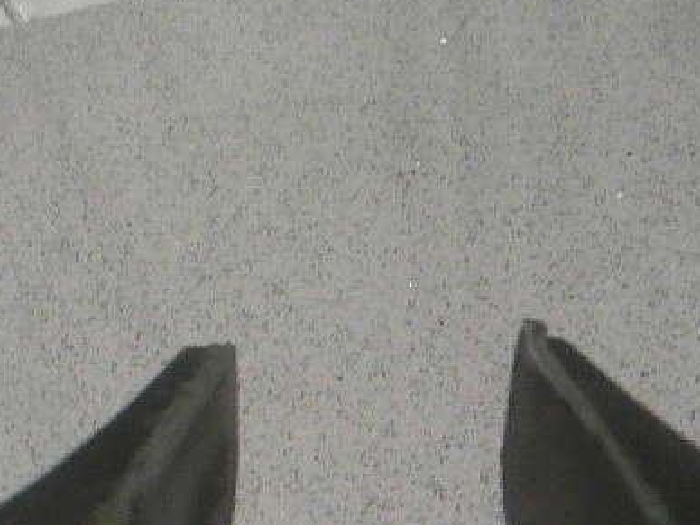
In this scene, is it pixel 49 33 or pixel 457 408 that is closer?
pixel 457 408

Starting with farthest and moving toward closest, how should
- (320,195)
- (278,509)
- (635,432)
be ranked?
1. (320,195)
2. (278,509)
3. (635,432)

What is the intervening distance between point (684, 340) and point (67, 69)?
437 millimetres

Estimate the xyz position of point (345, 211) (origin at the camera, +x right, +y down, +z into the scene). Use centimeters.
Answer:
(-0.2, -2.8, 48.3)

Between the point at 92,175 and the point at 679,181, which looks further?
the point at 92,175

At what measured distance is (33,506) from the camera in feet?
0.26

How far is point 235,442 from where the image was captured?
0.12 m

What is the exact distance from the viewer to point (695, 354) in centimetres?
39.4

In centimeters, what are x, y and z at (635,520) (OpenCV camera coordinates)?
(2.6, 2.3, 8.1)

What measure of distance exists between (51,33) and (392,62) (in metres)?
0.26

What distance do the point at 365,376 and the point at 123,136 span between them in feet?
0.80

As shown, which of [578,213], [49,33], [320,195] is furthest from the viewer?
[49,33]

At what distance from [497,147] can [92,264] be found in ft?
0.77

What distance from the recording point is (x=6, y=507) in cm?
8.0

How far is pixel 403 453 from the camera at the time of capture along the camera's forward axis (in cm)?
39.0

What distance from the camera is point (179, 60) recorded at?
0.59m

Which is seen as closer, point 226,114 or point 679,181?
point 679,181

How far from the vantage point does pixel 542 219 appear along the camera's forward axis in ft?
1.50

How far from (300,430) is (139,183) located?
199 mm

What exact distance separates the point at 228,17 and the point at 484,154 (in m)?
0.23

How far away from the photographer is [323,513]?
381 millimetres

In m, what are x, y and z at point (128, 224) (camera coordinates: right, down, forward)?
(-0.126, -0.022, 0.507)

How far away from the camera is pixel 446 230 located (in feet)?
1.52
